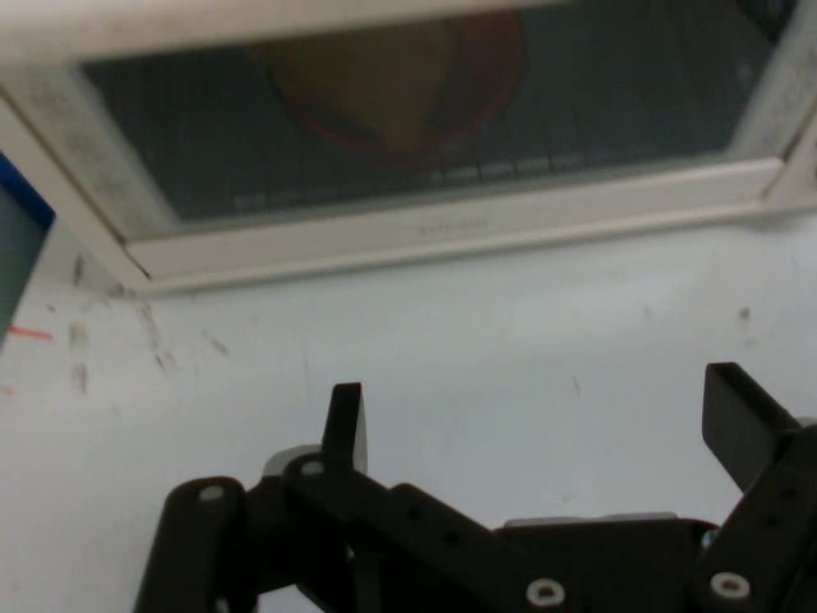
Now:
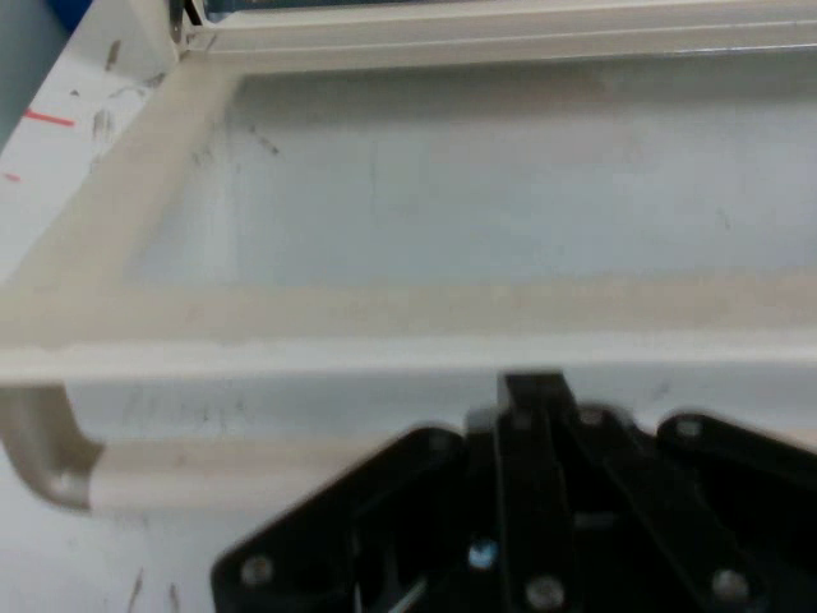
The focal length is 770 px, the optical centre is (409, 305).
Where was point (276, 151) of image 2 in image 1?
[225, 350]
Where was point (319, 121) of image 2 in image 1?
[257, 319]
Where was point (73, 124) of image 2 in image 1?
[52, 337]
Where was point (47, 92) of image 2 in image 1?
[27, 309]
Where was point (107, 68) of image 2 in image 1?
[75, 283]
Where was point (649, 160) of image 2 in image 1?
[516, 333]
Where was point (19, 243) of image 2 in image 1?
[20, 448]
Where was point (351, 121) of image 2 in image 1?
[283, 316]
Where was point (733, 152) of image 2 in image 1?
[578, 322]
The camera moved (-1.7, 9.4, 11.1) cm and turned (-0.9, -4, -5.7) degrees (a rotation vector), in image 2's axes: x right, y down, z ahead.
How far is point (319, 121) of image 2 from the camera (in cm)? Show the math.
Match in image 1: (257, 319)
Lens distortion: small
Without the rotation = (257, 319) rotated by (0.9, 4, 5.7) degrees = (312, 294)
Shift in y = 294 - 121 = 173 px
Pixels from centre = 294 - 305 = -11 px
Depth = (focal length * move down - pixels from centre * move ahead) / shift = (770 * 9.4 - (-11) * 11.1) / 173 = (7238 - (-122.1)) / 173 = 7360.1 / 173 = 42.5 cm
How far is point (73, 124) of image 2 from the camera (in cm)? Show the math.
Match in image 1: (52, 337)
Lens distortion: small
Without the rotation = (52, 337) rotated by (0.9, 4, 5.7) degrees = (115, 292)
Shift in y = 292 - 124 = 168 px
Pixels from centre = 292 - 305 = -13 px
Depth = (focal length * move down - pixels from centre * move ahead) / shift = (770 * 9.4 - (-13) * 11.1) / 168 = (7238 - (-144.3)) / 168 = 7382.3 / 168 = 43.9 cm
